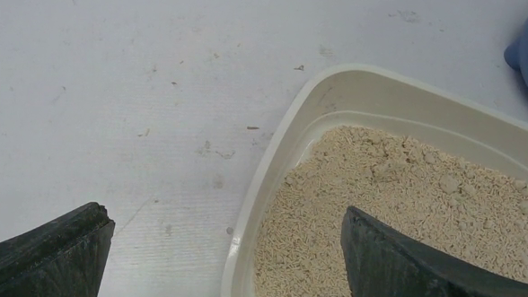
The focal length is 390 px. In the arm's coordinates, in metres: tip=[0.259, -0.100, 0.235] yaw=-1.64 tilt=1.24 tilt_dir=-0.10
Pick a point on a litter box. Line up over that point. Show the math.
Litter box: at (357, 95)
Spot straight below the gripper: (210, 268)
Error right in the image ≈ 0.137 m
Error up in the image ≈ 0.162 m
Image right, in the arm's axes = (cos(yaw), sin(yaw)) = (cos(-1.64), sin(-1.64)) = (-0.069, -0.998)
Image up, in the arm's axes = (-sin(yaw), cos(yaw)) = (0.998, -0.069)
Move = error right × image right + error up × image up = 0.137 × (-0.069, -0.998) + 0.162 × (0.998, -0.069) = (0.152, -0.148) m
Target = tip + move = (0.259, -0.100) + (0.152, -0.148) = (0.411, -0.248) m
Distance to move = √(0.152² + (-0.148)²) = 0.212 m
Lined up before moving (within 0.02 m)? 0.212 ≥ 0.02, so no
